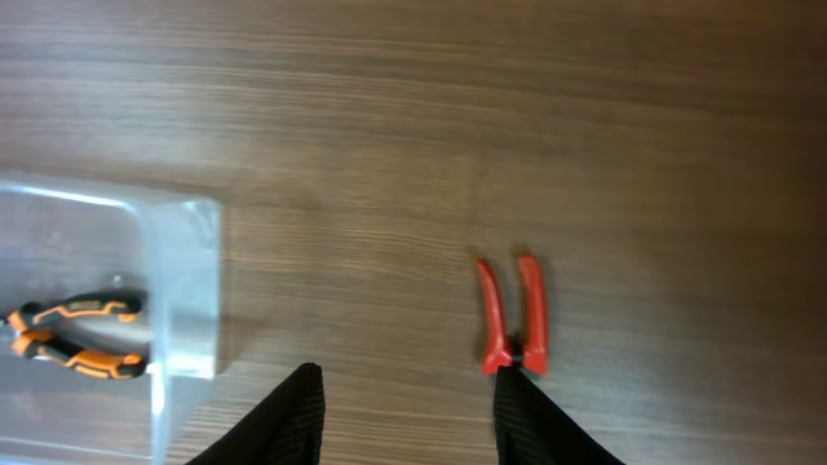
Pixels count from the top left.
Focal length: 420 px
How far does the hand need to go straight ahead to be even with the pliers at (507, 353) (mm)?
~192 millimeters
What's the distance between the gripper's fingertips and the container at (96, 237) (mm)?
~348 millimeters
how far sideways is the pliers at (507, 353) from the tool tip
Report lengths in mm.
Right 76 millimeters
